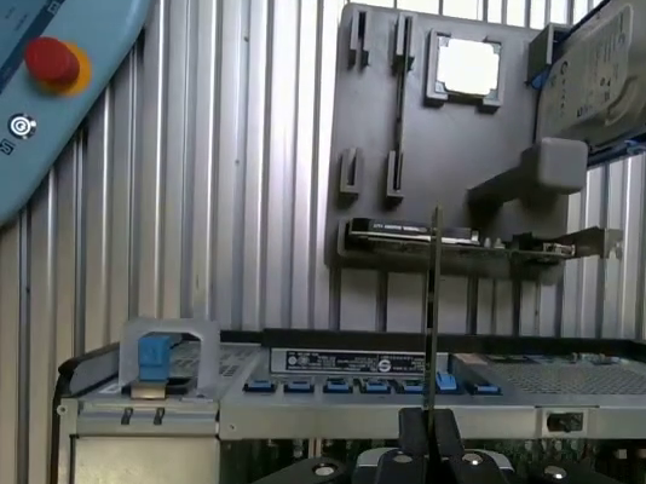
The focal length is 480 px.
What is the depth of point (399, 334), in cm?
38.5
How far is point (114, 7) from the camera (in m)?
0.335
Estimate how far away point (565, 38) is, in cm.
36.2
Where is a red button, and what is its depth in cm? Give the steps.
Pixel: (50, 61)
Edges: (47, 81), (57, 40)
Size in the image = √((57 − 47)² + (81 − 40)²) = 42 px
True size ≈ 2.8 cm
Distance = focal length × true size ÷ size in the image = 480 × 2.8 ÷ 42 = 32.0 cm
